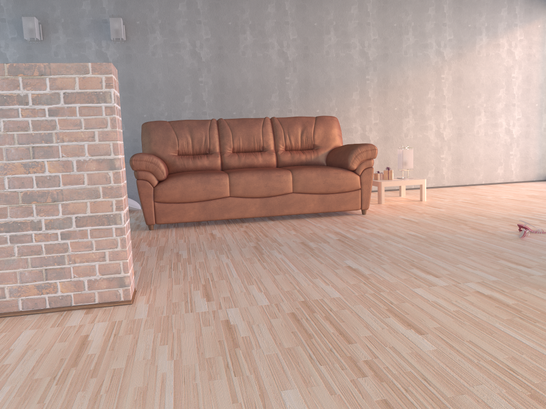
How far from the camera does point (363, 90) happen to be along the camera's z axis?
6.02 m

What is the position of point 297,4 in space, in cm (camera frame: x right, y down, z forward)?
(29, -243, 573)

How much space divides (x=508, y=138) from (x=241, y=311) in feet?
19.1

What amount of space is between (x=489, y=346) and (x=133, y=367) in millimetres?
1160

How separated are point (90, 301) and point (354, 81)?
15.5ft

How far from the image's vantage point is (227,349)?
1619mm

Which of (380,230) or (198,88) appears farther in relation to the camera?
(198,88)

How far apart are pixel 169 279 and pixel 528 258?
1.98 meters

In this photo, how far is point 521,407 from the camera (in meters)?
1.21

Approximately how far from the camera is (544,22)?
6.42m

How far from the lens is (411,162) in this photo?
206 inches

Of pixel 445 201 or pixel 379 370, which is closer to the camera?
pixel 379 370

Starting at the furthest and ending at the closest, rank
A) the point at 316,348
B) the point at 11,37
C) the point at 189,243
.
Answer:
the point at 11,37 → the point at 189,243 → the point at 316,348

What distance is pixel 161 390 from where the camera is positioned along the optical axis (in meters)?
1.36

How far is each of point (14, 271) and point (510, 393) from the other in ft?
6.24

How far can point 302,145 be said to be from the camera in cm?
489

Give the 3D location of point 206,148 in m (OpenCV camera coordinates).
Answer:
(-0.66, -0.55, 4.69)

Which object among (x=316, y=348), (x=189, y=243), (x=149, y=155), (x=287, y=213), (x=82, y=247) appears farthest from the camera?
(x=287, y=213)

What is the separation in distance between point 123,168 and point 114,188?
0.47 feet

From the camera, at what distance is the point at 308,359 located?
1.52m

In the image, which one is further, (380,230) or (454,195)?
(454,195)

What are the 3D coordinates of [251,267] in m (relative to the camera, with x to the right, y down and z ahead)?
(-0.12, 0.36, 2.67)

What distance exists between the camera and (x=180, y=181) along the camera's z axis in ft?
13.1
